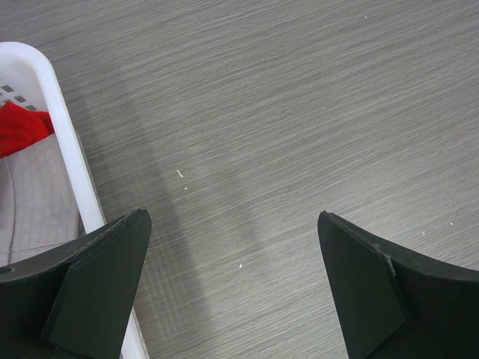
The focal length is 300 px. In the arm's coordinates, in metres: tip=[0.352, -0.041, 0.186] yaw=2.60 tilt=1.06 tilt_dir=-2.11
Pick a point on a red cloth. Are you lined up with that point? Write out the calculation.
Red cloth: at (19, 127)
Spot straight below the gripper: (235, 226)
Error right in the image ~ -0.205 m
Error up in the image ~ 0.090 m
Image right, in the arm's axes = (cos(yaw), sin(yaw)) = (cos(2.60), sin(2.60)) = (-0.857, 0.516)
Image up, in the arm's axes = (-sin(yaw), cos(yaw)) = (-0.516, -0.857)
Move = error right * image right + error up * image up = -0.205 * (-0.857, 0.516) + 0.090 * (-0.516, -0.857) = (0.129, -0.183) m
New position = tip + move = (0.352, -0.041) + (0.129, -0.183) = (0.481, -0.224) m
Length of the move = sqrt(0.129**2 + (-0.183)**2) = 0.224 m
Lined up (within 0.02 m)? 0.224 >= 0.02, so no
